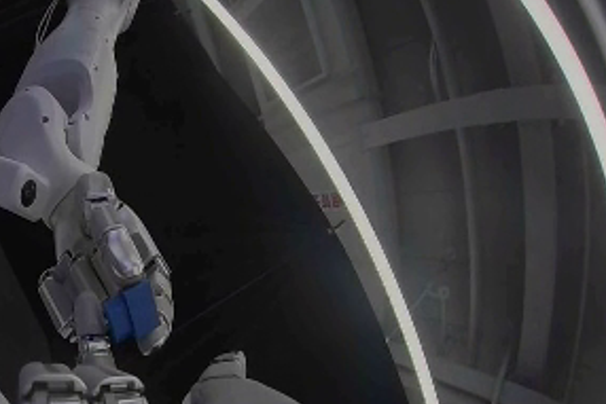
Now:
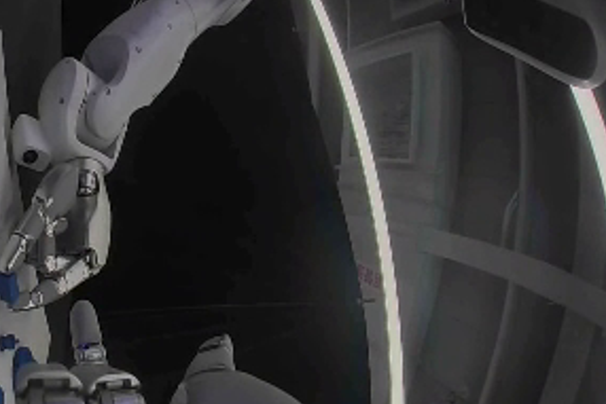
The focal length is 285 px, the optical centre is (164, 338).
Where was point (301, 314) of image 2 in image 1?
[282, 275]
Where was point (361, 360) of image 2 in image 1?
[353, 285]
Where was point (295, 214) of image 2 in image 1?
[241, 184]
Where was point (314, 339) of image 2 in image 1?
[302, 292]
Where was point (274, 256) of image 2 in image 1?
[236, 236]
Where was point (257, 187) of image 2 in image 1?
[195, 179]
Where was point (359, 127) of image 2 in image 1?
[268, 69]
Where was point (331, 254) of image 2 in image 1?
[288, 202]
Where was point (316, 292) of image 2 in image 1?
[288, 246]
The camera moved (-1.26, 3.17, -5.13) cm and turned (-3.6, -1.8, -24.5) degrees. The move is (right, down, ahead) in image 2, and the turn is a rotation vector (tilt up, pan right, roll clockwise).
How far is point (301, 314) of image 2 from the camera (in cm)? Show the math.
In image 1: (282, 275)
Lens distortion: too large to triangulate
Depth ~ 100.5 cm
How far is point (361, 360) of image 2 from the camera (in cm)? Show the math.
In image 1: (353, 285)
Lens distortion: too large to triangulate
Depth ~ 101.3 cm
